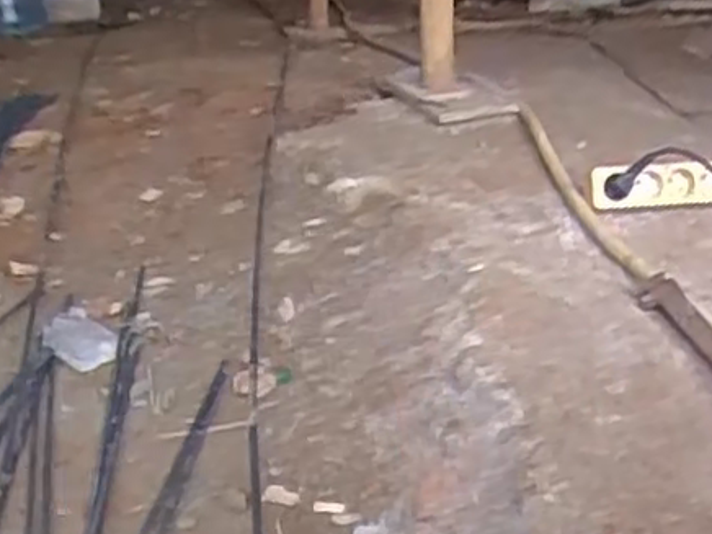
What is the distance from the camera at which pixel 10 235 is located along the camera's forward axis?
5.447 feet

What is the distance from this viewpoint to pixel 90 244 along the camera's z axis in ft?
5.171

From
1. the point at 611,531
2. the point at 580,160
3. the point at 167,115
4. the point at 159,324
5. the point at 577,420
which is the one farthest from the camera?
the point at 167,115

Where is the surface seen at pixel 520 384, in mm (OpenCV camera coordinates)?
(152, 110, 986)

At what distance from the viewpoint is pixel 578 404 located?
0.959 metres

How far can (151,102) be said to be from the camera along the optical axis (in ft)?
7.597

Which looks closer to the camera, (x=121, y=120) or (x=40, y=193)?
(x=40, y=193)

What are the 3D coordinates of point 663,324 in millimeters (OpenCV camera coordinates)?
(320, 61, 1127)

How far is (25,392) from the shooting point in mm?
1121

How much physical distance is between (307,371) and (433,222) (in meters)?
0.336

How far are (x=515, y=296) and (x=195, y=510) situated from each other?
43.6 centimetres

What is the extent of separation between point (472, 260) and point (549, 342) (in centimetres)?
22.9

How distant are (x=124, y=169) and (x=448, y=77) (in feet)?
2.047

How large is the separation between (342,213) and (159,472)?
1.956 ft

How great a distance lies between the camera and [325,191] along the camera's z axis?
1.573 meters

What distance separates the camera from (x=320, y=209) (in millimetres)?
1558

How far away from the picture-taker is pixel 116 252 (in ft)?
5.052

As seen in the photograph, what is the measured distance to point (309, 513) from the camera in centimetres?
93.2

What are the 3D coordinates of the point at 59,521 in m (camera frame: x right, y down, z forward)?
(-0.275, 0.236, 0.947)

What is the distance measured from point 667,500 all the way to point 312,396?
41.4 cm

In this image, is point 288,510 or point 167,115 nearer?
point 288,510

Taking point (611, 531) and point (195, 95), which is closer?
point (611, 531)

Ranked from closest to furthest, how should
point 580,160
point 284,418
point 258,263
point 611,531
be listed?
point 611,531
point 284,418
point 258,263
point 580,160
